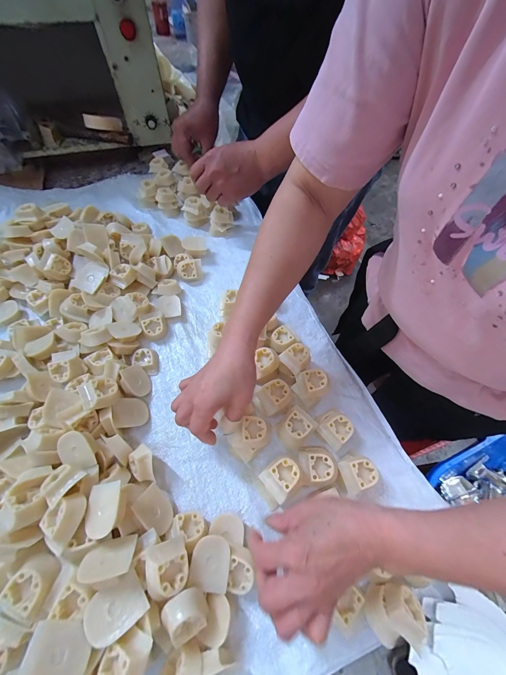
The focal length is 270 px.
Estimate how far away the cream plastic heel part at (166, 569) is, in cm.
26.0
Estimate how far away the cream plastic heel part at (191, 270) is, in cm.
49.9
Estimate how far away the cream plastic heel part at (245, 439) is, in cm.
34.5
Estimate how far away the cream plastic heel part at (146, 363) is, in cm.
40.9
